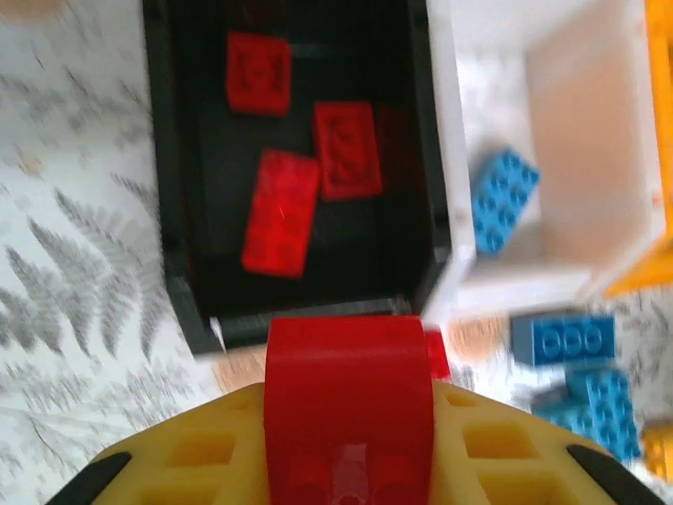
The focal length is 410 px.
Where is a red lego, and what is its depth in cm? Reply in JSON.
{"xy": [344, 132], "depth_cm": 23.0}
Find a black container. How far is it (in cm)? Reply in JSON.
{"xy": [380, 249], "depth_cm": 24.6}
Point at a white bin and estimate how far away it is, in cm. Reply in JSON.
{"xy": [552, 73], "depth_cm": 25.7}
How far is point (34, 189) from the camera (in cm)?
21.5
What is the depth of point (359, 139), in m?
0.231
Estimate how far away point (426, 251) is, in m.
0.184
